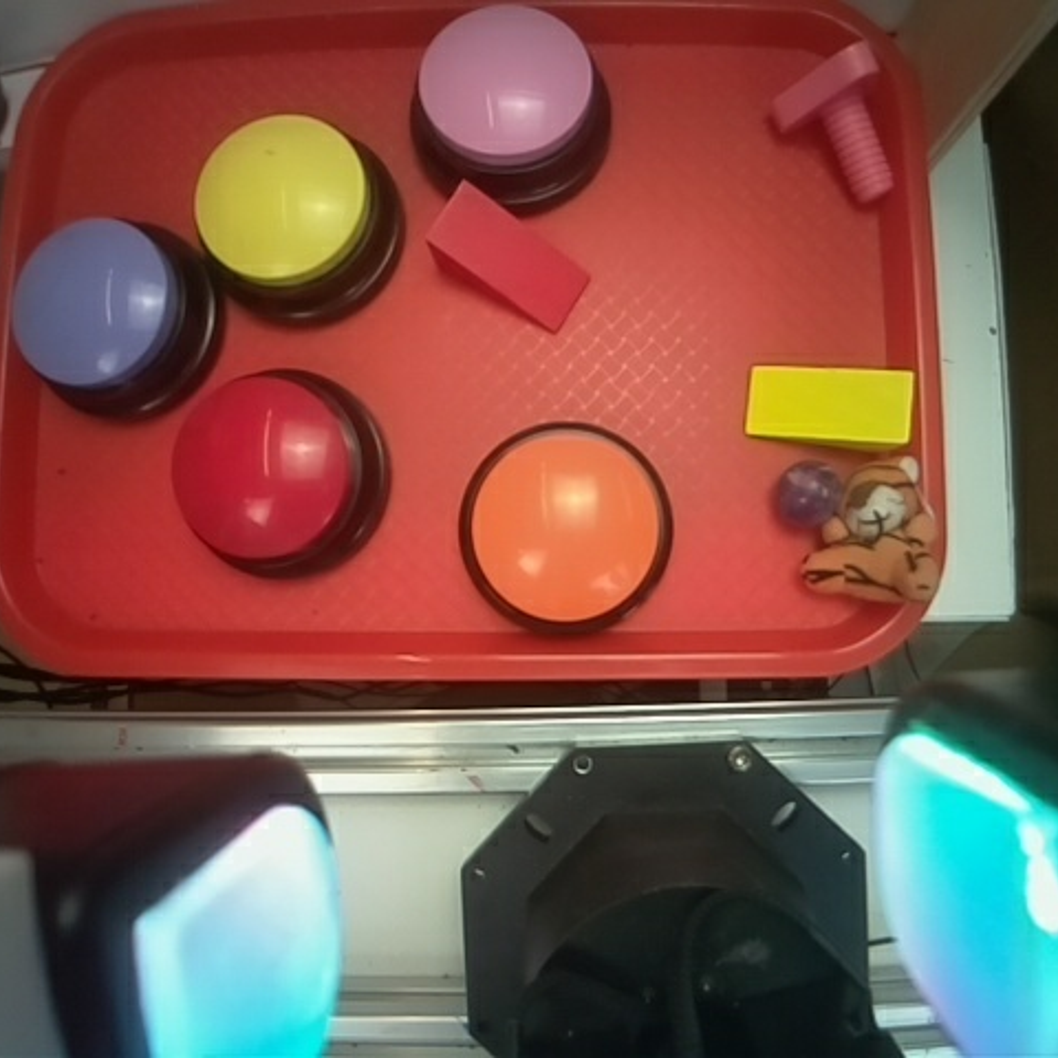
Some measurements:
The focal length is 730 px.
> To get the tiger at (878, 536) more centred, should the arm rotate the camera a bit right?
Yes
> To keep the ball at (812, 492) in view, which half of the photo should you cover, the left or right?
Left
